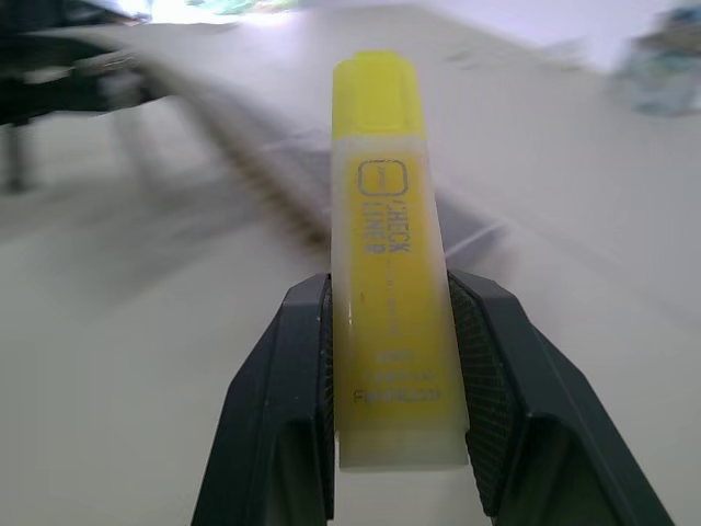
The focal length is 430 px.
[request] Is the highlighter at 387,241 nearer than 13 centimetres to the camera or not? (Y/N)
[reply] Y
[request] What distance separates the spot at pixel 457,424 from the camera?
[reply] about 7.4 centimetres
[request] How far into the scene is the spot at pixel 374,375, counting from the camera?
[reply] about 7.7 centimetres
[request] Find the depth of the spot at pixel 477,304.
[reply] about 7.6 centimetres
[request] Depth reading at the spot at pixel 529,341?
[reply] about 6.7 centimetres
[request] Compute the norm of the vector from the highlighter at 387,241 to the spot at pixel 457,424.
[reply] about 3.8 centimetres
